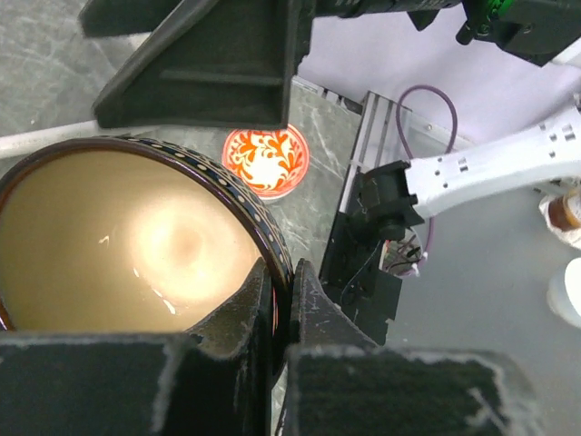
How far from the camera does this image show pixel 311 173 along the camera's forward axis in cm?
62.9

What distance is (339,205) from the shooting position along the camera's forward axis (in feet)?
2.034

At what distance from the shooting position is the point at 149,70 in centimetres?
15.2

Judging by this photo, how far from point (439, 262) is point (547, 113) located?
32.7cm

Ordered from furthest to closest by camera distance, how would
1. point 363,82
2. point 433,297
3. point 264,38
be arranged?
point 363,82, point 433,297, point 264,38

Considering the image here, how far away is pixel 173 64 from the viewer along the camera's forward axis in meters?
0.153

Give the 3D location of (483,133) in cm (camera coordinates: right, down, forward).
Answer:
(37.0, -16.3, 73.6)

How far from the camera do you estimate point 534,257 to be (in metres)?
0.694

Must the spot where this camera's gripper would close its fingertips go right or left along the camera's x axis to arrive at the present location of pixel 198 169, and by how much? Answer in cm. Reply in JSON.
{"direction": "left", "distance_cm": 2.8}

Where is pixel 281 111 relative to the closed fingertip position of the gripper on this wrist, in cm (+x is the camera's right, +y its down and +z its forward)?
(-0.3, -6.6, 2.6)

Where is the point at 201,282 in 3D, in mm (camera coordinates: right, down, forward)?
(-38, 27, 169)

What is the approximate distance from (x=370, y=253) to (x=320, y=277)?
0.086 m

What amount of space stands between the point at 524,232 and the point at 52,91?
811 millimetres

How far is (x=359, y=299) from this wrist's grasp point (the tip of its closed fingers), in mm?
430

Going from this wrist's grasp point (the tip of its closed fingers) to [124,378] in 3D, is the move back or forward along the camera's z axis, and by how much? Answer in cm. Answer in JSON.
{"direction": "back", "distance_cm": 11.7}

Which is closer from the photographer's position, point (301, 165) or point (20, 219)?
point (20, 219)

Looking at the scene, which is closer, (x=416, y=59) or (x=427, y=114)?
(x=416, y=59)

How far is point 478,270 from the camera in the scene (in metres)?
0.645

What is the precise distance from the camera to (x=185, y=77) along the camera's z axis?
0.513ft

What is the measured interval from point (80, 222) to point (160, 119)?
2.05 inches

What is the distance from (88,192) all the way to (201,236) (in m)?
0.045

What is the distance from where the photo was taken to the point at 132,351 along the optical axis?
0.034 metres

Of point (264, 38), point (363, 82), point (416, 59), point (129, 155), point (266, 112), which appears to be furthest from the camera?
point (363, 82)

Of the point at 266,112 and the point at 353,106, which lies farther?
the point at 353,106

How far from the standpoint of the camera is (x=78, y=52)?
1.944 feet

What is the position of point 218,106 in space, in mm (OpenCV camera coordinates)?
(-31, -48, 172)
